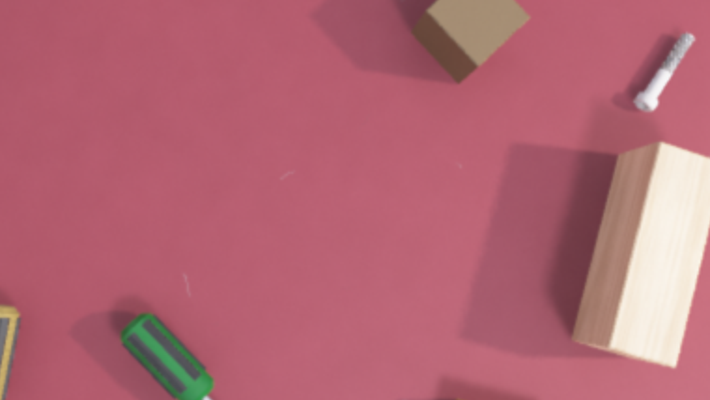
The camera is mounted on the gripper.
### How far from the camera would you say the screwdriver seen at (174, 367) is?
It's roughly 0.416 m from the lens.

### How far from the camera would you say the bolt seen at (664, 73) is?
It's roughly 0.482 m from the lens.

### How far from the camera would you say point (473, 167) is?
It's roughly 0.470 m from the lens.

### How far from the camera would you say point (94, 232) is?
It's roughly 0.437 m from the lens.

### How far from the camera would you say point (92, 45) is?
It's roughly 0.446 m from the lens.

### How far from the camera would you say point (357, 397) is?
It's roughly 0.449 m from the lens.

